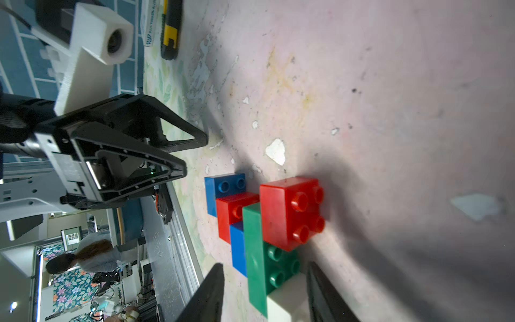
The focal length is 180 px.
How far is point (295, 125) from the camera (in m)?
0.121
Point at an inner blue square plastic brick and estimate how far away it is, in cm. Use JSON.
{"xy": [238, 250], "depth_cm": 12.9}
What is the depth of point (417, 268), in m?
0.078
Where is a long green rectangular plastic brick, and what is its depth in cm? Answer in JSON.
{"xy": [253, 245], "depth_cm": 11.1}
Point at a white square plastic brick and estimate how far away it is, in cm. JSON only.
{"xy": [287, 304], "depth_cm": 9.9}
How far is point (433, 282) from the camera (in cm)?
7.5
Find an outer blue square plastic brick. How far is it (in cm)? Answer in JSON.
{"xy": [223, 185], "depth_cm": 15.3}
